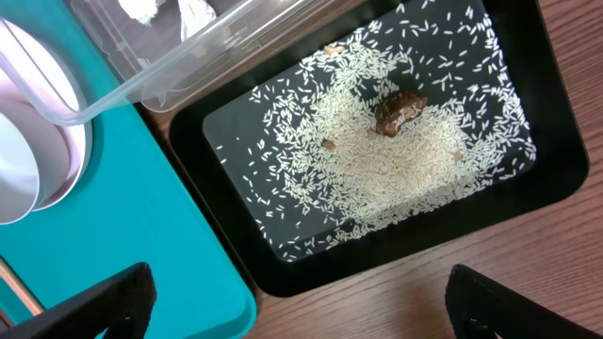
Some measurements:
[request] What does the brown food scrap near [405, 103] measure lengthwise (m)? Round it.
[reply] Approximately 0.04 metres.
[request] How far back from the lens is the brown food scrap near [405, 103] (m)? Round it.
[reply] It's roughly 0.23 metres from the lens.
